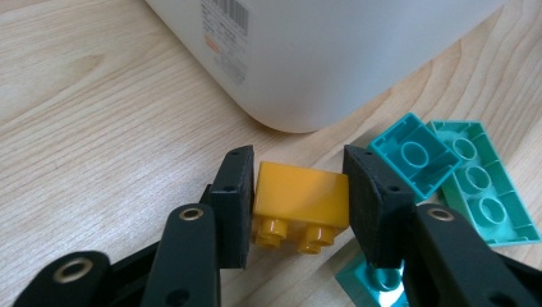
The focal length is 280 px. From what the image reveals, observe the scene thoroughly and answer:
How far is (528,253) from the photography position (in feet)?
0.436

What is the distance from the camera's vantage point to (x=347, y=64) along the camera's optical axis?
88 millimetres

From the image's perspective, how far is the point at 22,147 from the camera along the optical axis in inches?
4.52

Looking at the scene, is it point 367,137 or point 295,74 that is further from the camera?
point 367,137

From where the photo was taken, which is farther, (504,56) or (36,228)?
(504,56)

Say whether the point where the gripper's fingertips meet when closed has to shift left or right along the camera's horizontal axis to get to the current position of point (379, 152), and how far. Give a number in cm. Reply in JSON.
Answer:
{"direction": "right", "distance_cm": 3.2}

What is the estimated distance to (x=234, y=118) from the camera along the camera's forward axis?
0.140 meters

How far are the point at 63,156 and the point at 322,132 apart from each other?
0.390 ft

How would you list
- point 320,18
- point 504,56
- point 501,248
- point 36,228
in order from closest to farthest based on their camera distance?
point 320,18 < point 36,228 < point 501,248 < point 504,56

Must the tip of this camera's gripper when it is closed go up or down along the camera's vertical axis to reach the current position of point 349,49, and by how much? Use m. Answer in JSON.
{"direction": "up", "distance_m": 0.038}

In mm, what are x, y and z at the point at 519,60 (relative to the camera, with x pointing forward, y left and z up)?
(207, -186, 70)

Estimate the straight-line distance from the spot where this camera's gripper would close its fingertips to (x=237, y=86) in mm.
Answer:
43

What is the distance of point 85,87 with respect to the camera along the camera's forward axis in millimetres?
133

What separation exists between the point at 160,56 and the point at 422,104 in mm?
154

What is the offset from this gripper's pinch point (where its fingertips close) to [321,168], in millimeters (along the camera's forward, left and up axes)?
(22, -15, 1)

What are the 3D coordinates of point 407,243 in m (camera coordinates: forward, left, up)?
(0.072, -0.036, -0.023)

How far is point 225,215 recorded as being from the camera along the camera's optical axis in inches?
2.92

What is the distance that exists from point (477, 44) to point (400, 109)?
0.107 m

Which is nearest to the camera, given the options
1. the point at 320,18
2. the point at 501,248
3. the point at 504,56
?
the point at 320,18

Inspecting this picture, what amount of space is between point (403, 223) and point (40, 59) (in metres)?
0.174

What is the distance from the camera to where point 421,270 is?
6.7cm

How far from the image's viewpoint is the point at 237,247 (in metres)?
0.076

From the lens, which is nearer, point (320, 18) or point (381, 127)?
point (320, 18)

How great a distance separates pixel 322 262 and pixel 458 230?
6.3 centimetres

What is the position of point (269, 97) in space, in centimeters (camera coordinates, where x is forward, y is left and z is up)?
(10.8, 0.1, 2.2)

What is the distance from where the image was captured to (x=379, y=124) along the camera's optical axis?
0.154 m

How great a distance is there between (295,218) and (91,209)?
8.2 cm
